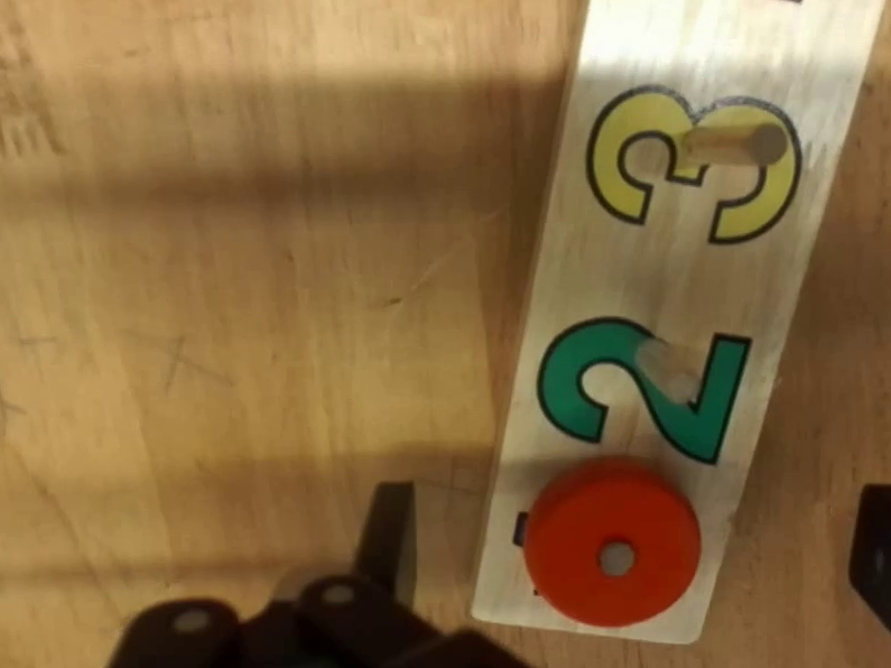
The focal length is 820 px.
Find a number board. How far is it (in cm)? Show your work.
Pixel: (676, 235)
Edge pixels: (534, 269), (787, 330)
Apparent span = sqrt((787 - 534)^2 + (330 - 269)^2) = 260 px
Real span: about 5.4 cm
Distance from the camera = focal length * real span / apparent span = 820 * 5.4 / 260 = 17.0 cm
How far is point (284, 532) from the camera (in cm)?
18.7
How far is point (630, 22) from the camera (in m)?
0.152
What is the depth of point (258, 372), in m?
0.175
